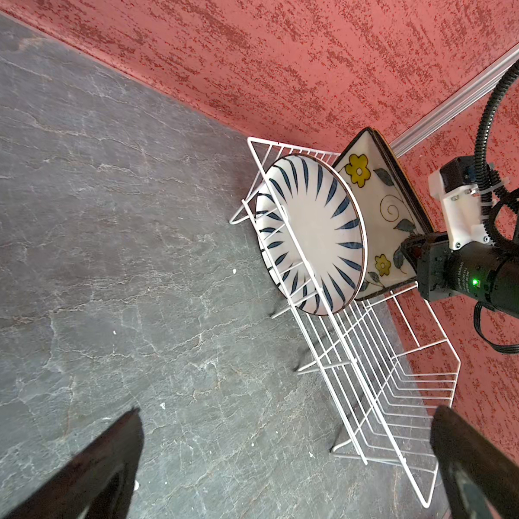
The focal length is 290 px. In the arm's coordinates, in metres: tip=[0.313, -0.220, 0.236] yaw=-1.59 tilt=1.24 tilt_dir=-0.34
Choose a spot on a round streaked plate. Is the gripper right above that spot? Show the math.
Round streaked plate: at (314, 197)
Spot straight below the gripper: (83, 470)
Offset right in the image ≈ 0.123 m
Offset up in the image ≈ 0.258 m
Image right, in the arm's axes = (cos(yaw), sin(yaw)) = (cos(-1.59), sin(-1.59)) = (-0.019, -1.000)
Image up, in the arm's axes = (-sin(yaw), cos(yaw)) = (1.000, -0.019)
Move = offset right × image right + offset up × image up = 0.123 × (-0.019, -1.000) + 0.258 × (1.000, -0.019) = (0.256, -0.128) m
New position = tip + move = (0.313, -0.220) + (0.256, -0.128) = (0.569, -0.348) m
Length of the move = √(0.256² + (-0.128)²) = 0.286 m
Lined up (within 0.02 m)? 0.286 ≥ 0.02, so no
